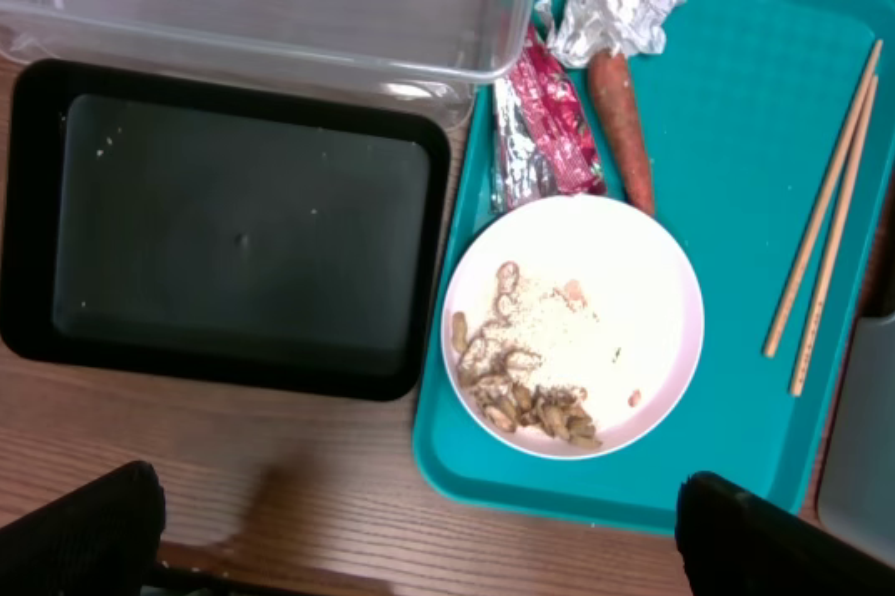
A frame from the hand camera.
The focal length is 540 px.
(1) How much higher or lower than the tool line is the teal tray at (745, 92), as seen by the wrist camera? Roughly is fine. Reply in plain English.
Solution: In gripper coordinates, the vertical delta from the gripper's pointing axis to the teal tray is 37 mm up.
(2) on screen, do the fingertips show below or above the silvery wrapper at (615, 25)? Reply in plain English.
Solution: The fingertips appear below the silvery wrapper at (615, 25) in the 2D image.
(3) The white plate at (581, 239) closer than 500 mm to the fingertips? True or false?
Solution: true
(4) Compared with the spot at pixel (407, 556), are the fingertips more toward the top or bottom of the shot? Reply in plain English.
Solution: The fingertips are closer to the top edge than the spot at pixel (407, 556).
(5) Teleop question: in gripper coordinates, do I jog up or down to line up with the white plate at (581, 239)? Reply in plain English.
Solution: In the end effector's frame, pointing straight at the white plate at (581, 239) requires the gripper to move down.
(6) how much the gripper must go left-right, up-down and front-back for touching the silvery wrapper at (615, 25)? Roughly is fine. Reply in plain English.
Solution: Relative to the gripper's fingertips, the silvery wrapper at (615, 25) is positioned 125 mm to the right, 79 mm up and 322 mm forward.
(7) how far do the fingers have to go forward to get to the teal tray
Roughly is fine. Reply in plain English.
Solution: Along the gripper's pointing direction, the teal tray lies ahead of the fingertips by 346 mm.
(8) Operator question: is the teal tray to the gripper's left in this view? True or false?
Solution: false
